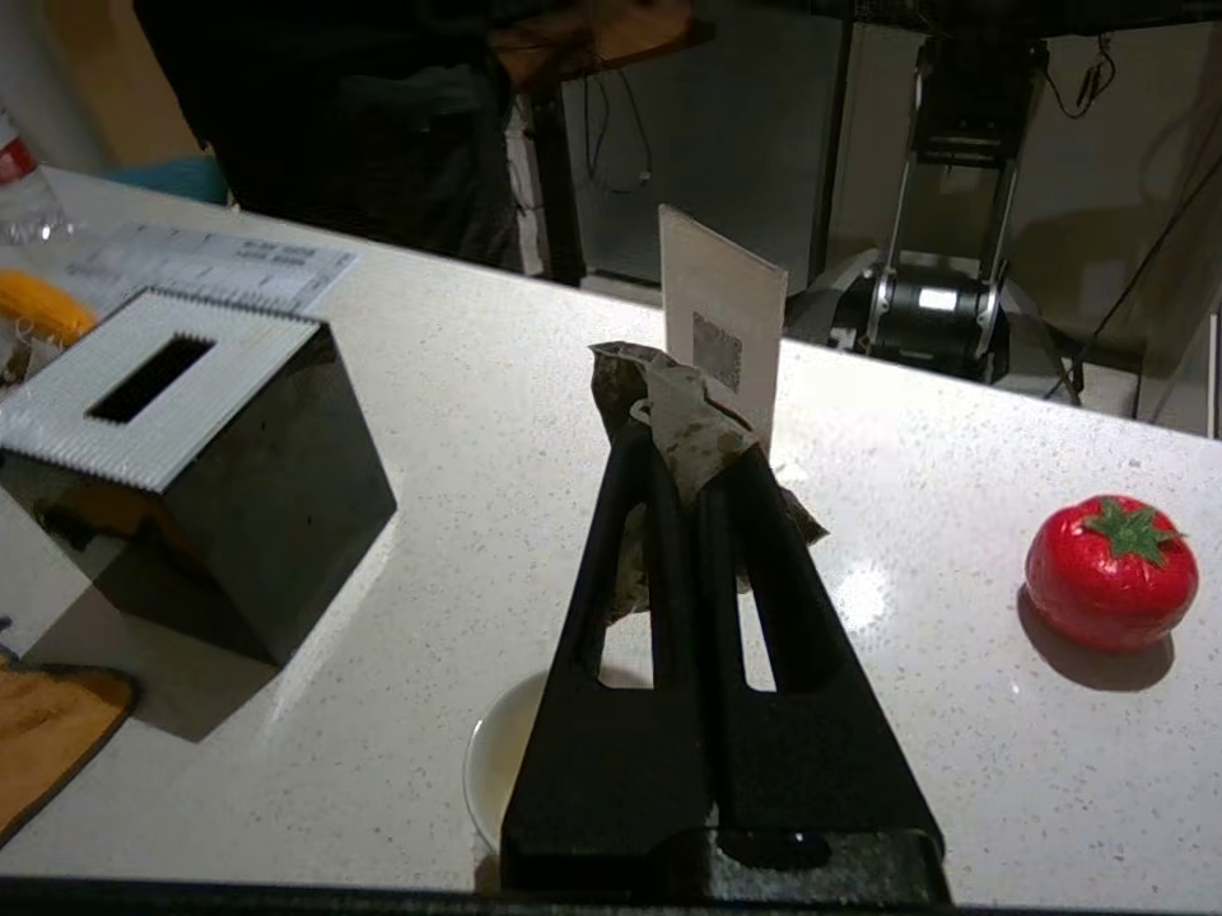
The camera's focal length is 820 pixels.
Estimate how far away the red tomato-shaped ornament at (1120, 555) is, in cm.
41.8
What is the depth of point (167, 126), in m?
2.354
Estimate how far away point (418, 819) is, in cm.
40.8
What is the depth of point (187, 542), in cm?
39.1
